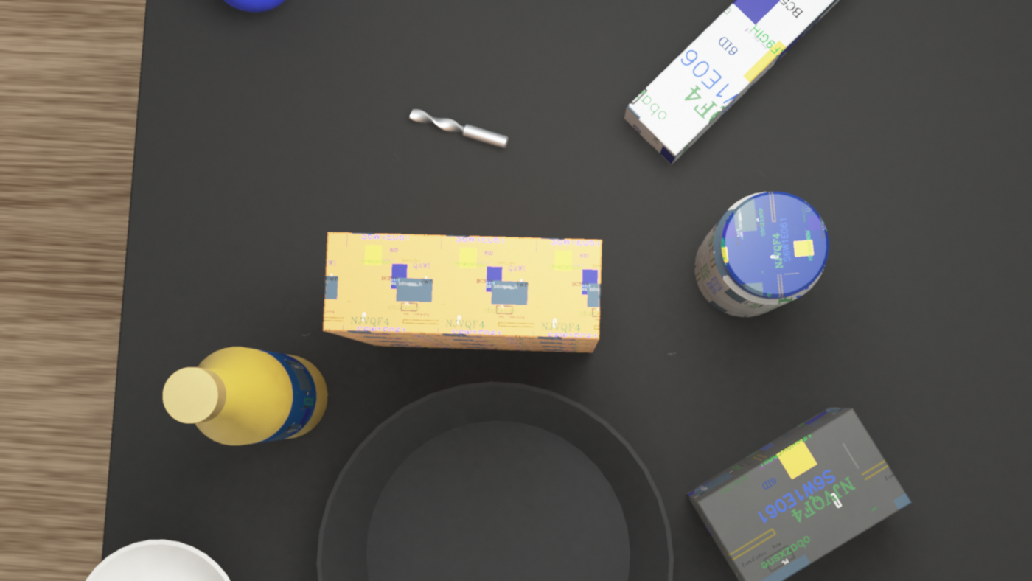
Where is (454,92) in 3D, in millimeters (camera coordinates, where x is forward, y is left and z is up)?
(922, 45, 145)

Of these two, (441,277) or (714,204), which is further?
(714,204)

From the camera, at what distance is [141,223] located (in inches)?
36.35

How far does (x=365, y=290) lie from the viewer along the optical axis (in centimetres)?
71.2

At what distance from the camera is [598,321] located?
705 mm

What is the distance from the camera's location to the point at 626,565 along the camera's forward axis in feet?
2.898

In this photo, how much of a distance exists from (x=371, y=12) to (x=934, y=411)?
19.55 inches

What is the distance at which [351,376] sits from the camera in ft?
2.976

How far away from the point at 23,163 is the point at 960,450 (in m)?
1.236

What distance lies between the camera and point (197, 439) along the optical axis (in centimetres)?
90.8

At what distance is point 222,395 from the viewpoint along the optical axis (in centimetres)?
68.6

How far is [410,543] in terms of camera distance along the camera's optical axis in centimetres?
89.1

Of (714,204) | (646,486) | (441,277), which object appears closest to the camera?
(441,277)

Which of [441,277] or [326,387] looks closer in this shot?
[441,277]

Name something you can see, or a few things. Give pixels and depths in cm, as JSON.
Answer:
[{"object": "box", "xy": [798, 497], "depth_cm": 80.8}]

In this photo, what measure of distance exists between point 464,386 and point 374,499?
110mm

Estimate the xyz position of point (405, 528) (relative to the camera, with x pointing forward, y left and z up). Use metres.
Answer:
(0.892, 0.078, -0.168)

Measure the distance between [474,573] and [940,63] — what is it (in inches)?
19.47
